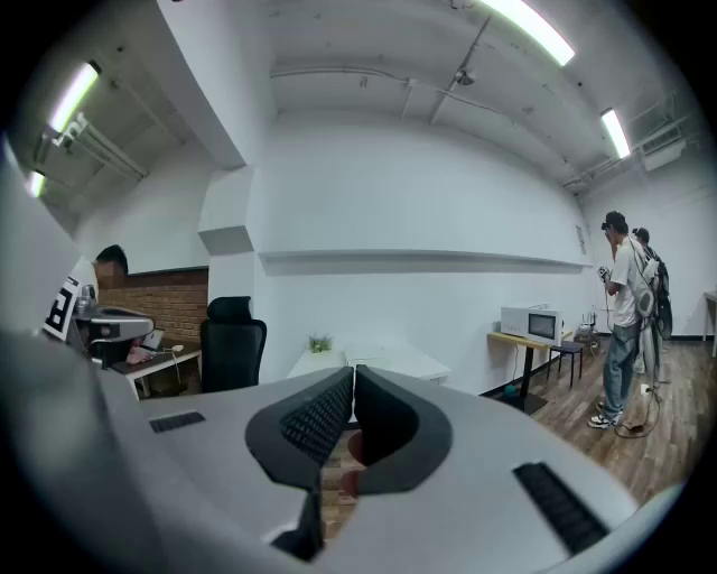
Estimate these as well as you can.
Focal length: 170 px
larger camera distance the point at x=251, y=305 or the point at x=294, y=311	the point at x=294, y=311
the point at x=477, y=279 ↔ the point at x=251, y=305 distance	7 ft
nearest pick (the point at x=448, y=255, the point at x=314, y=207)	the point at x=314, y=207
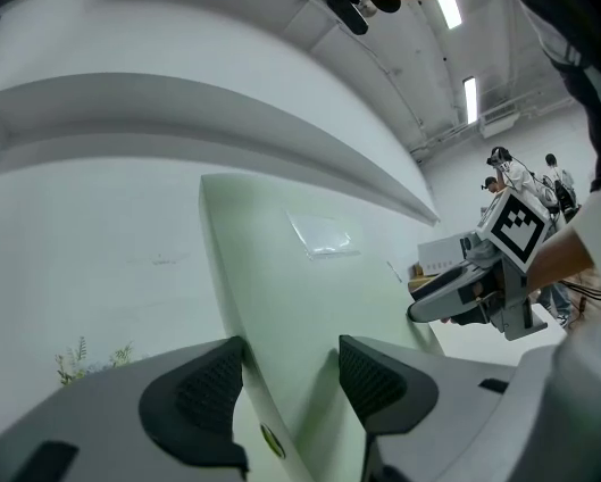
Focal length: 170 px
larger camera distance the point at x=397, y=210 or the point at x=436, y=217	the point at x=436, y=217
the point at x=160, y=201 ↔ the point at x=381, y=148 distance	5 ft
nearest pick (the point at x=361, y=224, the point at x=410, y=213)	the point at x=361, y=224
